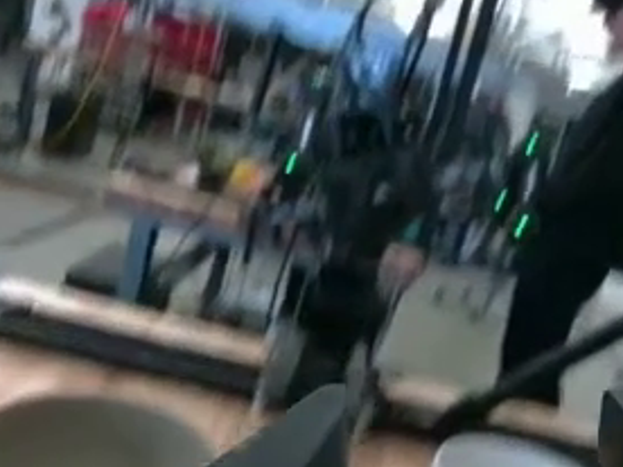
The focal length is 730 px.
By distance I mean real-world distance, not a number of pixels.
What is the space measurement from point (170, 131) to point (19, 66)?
3.547 ft

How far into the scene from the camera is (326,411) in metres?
0.094

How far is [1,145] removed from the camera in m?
5.080

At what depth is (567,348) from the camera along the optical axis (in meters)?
0.751

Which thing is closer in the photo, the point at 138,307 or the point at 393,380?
the point at 393,380

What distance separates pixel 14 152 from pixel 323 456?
5.345 meters

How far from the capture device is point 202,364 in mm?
812

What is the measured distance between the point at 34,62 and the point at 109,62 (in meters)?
0.486

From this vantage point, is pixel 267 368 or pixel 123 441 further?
pixel 267 368

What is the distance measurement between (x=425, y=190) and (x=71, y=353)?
0.418m

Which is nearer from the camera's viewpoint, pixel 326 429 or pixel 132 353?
pixel 326 429

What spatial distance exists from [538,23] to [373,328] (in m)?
3.972

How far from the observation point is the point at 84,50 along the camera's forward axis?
16.112 feet

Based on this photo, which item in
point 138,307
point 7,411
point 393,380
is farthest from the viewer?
point 138,307

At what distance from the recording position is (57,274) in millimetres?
3648

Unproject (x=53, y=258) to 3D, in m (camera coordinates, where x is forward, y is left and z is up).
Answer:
(3.895, 1.273, -0.136)

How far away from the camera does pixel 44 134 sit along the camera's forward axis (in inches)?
197.25

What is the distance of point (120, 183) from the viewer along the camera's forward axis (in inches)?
73.47

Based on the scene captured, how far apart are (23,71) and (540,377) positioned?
15.912 feet

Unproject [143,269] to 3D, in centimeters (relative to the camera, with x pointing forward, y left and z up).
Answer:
(194.1, 41.8, -9.6)

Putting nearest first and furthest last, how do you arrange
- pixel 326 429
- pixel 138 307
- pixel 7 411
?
1. pixel 326 429
2. pixel 7 411
3. pixel 138 307

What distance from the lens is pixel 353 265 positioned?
65.0 centimetres

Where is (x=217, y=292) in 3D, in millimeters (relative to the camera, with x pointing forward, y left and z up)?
(2256, 272, -180)
